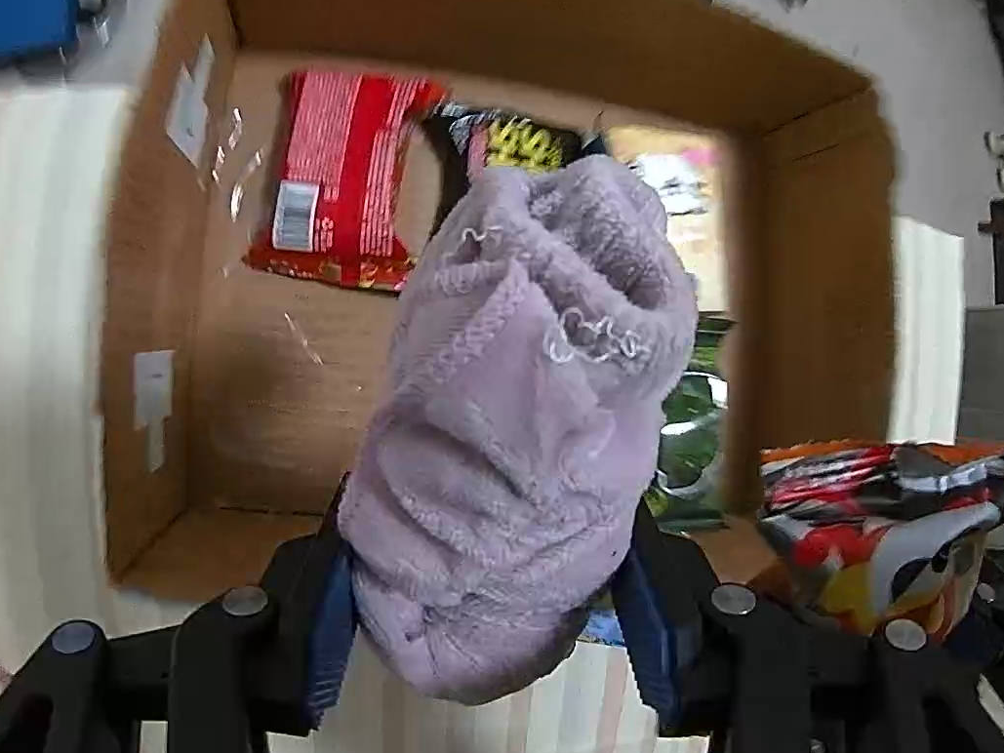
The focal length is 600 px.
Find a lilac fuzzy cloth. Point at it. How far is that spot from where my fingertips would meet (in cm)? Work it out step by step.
Where the fingertips would meet: at (478, 487), depth ~ 13.1 cm
Lilac fuzzy cloth: at (547, 311), depth ~ 7.9 cm
Forward = object depth - fingertip depth = 7.9 - 13.1 = -5.2 cm
Right of the fingertips ~ 0.9 cm
Down from the fingertips ~ -3.7 cm
Straight-line distance = sqrt(forward**2 + right**2 + down**2) = sqrt((-5.2)**2 + 0.9**2 + (-3.7)**2) = 6.4 cm
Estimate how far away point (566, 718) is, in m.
0.336
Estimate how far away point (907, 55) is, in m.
1.398
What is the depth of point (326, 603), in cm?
8.0
